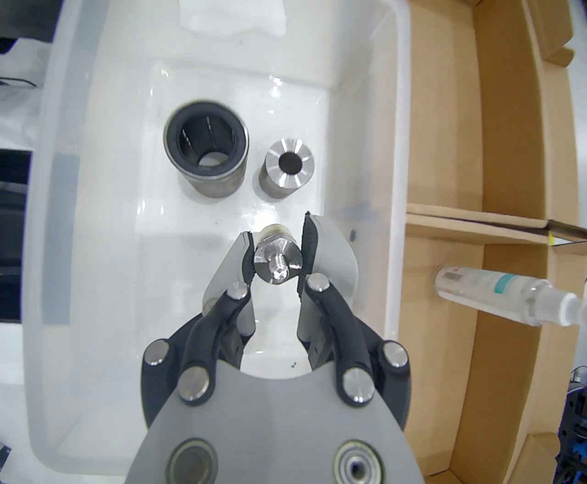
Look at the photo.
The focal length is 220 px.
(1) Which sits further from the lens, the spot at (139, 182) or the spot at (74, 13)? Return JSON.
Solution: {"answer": "spot at (139, 182)"}
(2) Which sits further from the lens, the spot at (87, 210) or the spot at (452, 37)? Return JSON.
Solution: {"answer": "spot at (452, 37)"}
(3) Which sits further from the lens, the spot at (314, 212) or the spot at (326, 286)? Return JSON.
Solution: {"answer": "spot at (314, 212)"}
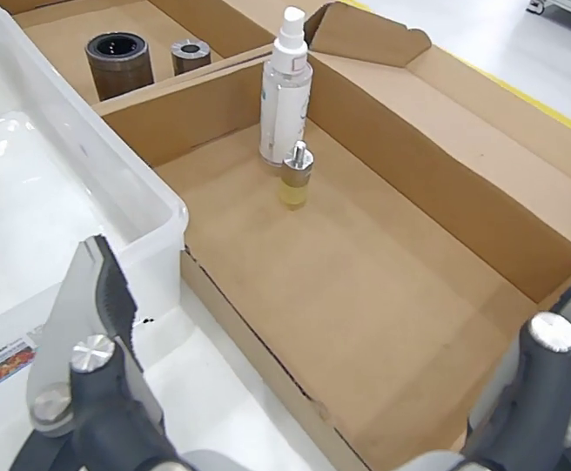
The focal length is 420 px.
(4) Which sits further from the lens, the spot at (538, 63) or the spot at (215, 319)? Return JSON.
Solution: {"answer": "spot at (538, 63)"}
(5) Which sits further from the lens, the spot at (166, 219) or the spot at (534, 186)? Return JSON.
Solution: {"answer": "spot at (534, 186)"}
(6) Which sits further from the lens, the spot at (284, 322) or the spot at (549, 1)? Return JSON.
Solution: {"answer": "spot at (549, 1)"}
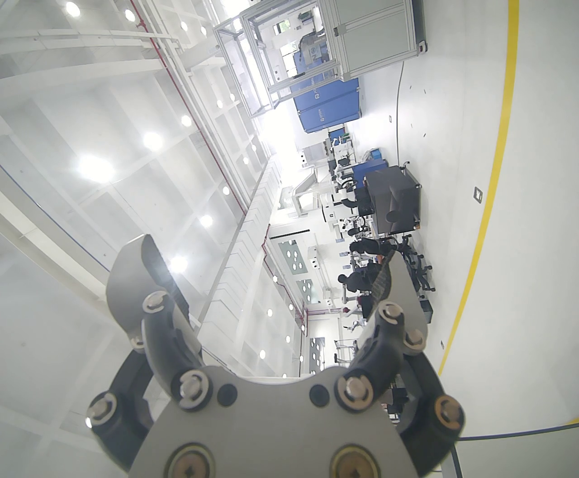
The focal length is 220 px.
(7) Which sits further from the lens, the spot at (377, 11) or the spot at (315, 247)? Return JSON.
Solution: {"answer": "spot at (315, 247)"}
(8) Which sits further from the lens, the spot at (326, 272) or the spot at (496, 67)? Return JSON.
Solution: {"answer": "spot at (326, 272)"}
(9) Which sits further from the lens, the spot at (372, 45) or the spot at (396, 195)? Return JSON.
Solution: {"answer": "spot at (396, 195)"}
